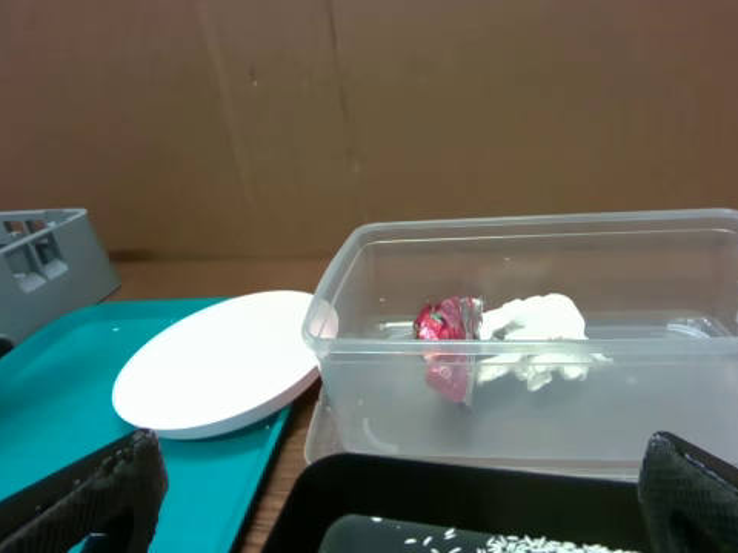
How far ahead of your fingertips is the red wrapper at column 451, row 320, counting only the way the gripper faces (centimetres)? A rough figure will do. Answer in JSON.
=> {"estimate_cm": 28}
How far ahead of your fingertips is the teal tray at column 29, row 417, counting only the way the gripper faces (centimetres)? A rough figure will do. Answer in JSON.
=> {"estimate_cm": 25}
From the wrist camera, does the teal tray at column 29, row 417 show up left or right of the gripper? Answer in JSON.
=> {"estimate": "left"}
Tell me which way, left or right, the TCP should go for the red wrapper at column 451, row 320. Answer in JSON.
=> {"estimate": "right"}
